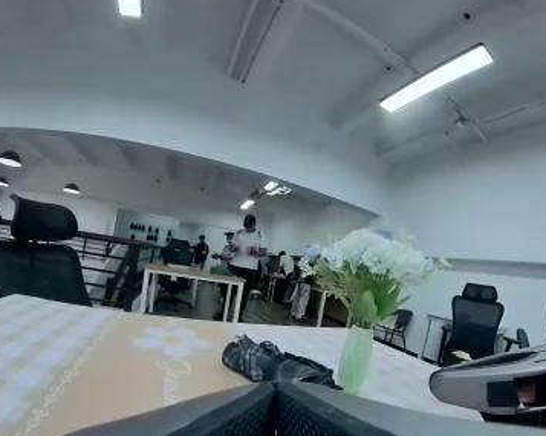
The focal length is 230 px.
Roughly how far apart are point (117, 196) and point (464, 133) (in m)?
6.94

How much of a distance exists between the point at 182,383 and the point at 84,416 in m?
0.16

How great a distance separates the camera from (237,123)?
320.6 centimetres

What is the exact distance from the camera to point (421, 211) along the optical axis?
11.227 ft

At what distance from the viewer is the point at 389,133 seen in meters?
3.68

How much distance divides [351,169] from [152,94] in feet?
10.32

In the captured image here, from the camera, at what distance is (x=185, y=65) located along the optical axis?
2.98m

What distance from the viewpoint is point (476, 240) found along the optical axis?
8.290ft

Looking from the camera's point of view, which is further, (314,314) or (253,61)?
(314,314)

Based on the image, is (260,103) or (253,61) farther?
(260,103)

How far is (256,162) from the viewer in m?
3.21

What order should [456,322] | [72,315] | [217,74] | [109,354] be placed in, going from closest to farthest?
1. [109,354]
2. [72,315]
3. [456,322]
4. [217,74]

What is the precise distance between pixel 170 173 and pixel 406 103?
16.602 feet

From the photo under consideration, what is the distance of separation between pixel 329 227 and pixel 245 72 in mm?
3468

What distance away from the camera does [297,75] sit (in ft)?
10.26

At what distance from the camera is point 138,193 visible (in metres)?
5.32

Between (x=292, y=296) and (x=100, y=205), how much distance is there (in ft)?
16.54

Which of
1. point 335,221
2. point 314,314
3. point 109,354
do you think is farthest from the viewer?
point 335,221

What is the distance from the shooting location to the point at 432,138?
3.25 m

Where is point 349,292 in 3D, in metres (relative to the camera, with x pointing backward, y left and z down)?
(-0.380, -0.136, 0.129)

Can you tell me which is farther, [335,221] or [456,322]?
[335,221]

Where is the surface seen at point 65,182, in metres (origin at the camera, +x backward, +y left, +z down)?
(-4.625, 5.010, -1.117)

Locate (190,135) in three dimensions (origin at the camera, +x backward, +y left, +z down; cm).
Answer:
(-294.6, 105.5, -110.1)
